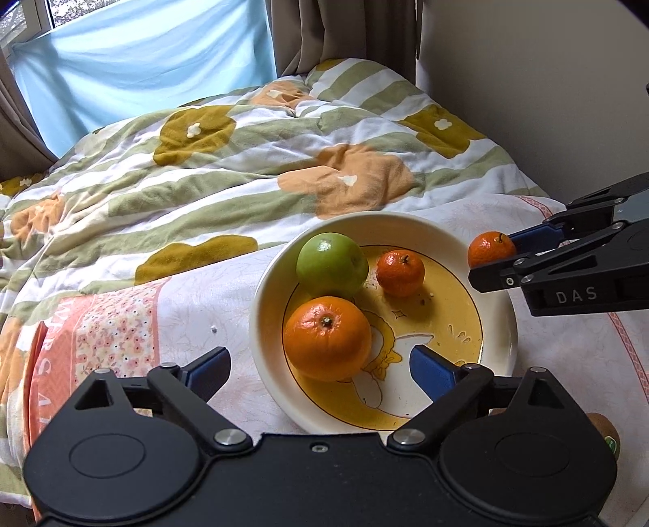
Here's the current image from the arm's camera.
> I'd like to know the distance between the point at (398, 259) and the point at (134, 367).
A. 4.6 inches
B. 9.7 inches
B
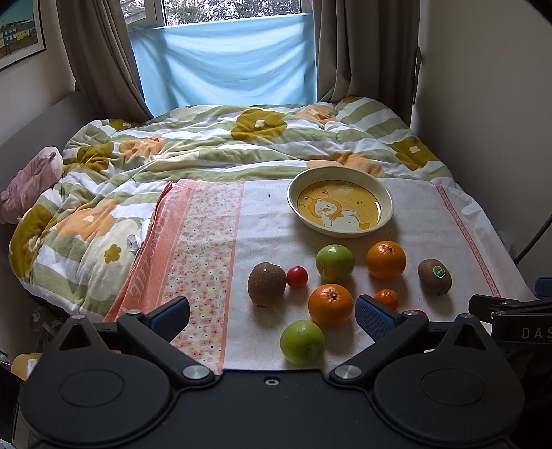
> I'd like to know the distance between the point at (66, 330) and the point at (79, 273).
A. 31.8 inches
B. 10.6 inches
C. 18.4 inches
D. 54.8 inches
A
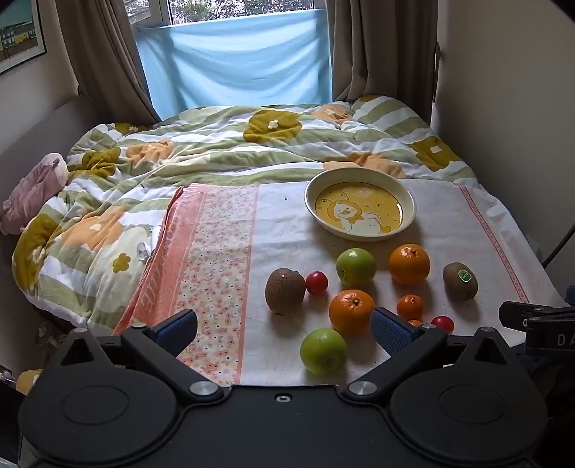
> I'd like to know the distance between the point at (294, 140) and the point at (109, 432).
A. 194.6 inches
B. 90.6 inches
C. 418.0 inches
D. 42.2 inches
D
